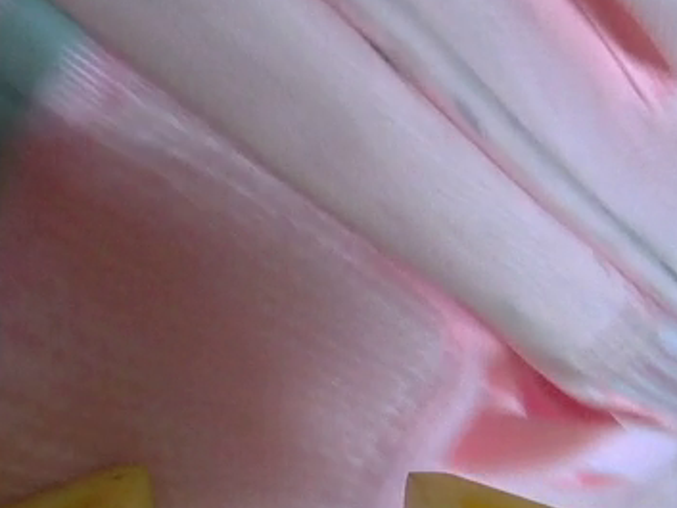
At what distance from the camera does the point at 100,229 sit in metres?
0.074

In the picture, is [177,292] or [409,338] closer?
[177,292]

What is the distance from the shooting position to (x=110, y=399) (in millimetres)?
79

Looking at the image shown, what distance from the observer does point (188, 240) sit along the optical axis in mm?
80

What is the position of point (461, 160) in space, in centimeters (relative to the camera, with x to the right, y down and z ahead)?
(1.6, -1.2, 10.2)

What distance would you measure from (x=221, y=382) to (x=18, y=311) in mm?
26

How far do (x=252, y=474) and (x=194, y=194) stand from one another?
0.037 metres

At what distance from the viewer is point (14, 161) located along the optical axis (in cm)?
6.8

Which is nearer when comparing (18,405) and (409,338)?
(18,405)

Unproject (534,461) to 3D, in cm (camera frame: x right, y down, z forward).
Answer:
(3.3, 3.5, 13.3)

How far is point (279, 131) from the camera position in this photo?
0.084 metres

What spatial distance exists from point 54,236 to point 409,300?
1.94 inches

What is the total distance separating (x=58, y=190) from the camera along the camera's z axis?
0.071 metres

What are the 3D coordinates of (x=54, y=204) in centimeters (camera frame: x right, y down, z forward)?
(-2.7, -0.5, 7.1)

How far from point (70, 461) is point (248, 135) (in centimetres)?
4.0

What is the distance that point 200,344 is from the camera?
85mm

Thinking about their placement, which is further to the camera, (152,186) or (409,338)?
(409,338)

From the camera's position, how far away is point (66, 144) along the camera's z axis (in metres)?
0.070

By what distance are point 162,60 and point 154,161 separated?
0.033 ft

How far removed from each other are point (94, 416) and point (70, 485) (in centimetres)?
1.1

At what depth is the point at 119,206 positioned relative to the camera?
74 mm
